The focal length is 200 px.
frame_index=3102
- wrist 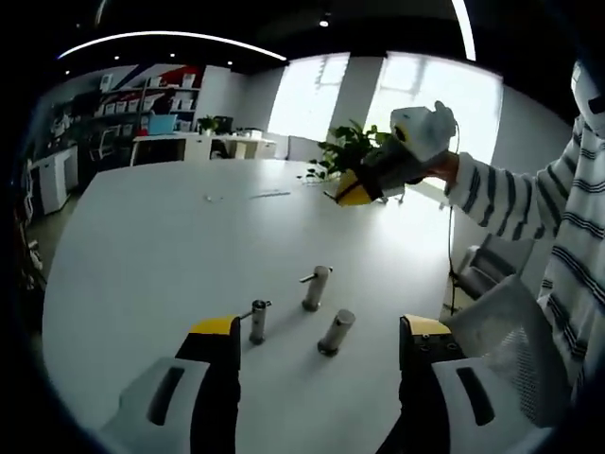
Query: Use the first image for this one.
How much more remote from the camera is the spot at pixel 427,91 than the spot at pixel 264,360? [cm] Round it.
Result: 165 centimeters
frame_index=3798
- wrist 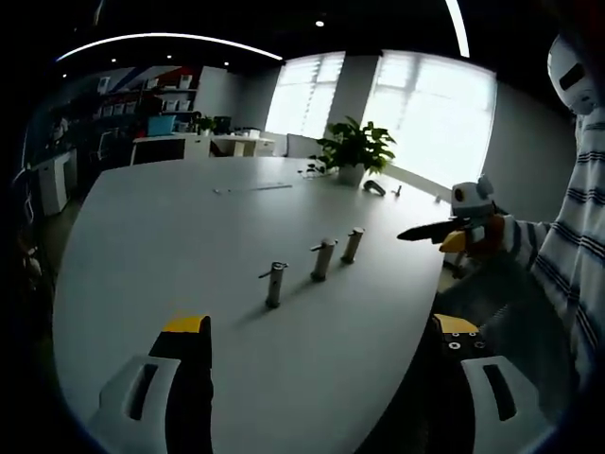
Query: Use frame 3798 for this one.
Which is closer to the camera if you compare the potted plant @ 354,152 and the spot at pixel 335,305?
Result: The spot at pixel 335,305
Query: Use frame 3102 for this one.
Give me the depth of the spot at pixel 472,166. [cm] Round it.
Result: 21 centimeters
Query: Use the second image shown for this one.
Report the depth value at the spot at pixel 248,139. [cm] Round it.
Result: 300 centimeters
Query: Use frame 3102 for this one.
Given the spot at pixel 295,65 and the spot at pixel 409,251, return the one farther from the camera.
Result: The spot at pixel 295,65
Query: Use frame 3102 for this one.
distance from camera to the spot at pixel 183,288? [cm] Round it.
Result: 22 centimeters
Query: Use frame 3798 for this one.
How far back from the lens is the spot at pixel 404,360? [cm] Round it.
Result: 19 centimeters
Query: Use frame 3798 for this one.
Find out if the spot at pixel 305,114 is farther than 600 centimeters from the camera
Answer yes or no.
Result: No
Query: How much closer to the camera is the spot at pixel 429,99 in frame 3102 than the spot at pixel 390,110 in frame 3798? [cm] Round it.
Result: 40 centimeters
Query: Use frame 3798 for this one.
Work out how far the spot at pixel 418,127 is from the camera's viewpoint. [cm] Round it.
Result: 208 centimeters
